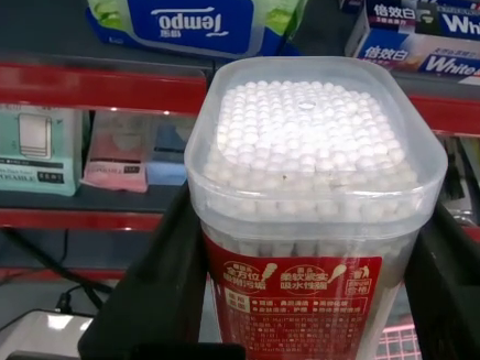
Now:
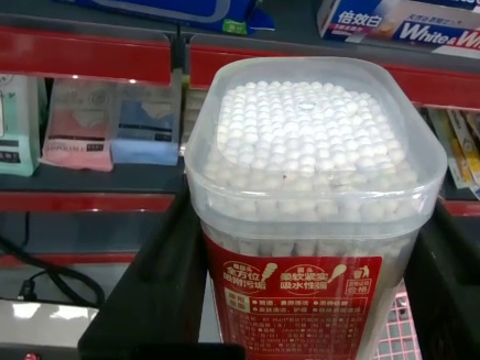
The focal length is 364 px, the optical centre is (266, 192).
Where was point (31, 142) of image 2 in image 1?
[74, 164]
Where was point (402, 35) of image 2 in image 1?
[428, 68]
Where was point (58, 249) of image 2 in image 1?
[93, 264]
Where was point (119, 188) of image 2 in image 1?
[152, 209]
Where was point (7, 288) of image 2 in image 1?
[45, 301]
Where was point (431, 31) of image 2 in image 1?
[457, 63]
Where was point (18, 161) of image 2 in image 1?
[62, 181]
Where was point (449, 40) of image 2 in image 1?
[476, 71]
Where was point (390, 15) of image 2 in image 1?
[416, 50]
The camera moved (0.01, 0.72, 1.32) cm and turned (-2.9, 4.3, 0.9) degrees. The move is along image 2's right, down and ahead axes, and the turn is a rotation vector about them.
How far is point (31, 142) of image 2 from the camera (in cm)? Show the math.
Match in image 1: (74, 164)
Lens distortion: small
Without the rotation = (74, 164) rotated by (2.9, -4.3, -0.9) degrees = (36, 147)
Parallax in x = 36 − 31 = 5 px, too small to triangulate
Depth ≈ 63.2 cm
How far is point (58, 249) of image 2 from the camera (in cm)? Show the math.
Match in image 1: (93, 264)
Lens distortion: small
Without the rotation = (93, 264) rotated by (2.9, -4.3, -0.9) degrees = (61, 250)
Parallax in x = 61 − 58 = 3 px, too small to triangulate
Depth ≈ 102.6 cm
